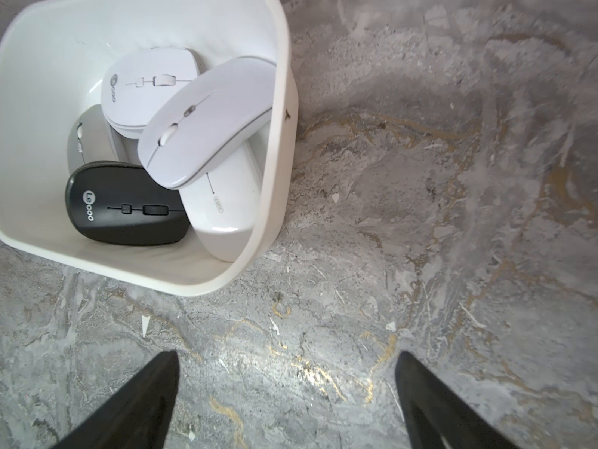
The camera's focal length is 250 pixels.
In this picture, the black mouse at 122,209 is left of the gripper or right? I'd say left.
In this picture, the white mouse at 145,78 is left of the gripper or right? I'd say left.
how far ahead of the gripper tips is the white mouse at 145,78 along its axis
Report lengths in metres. That'd be 0.154 m.
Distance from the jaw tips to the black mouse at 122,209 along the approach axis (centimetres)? 10.7 cm.
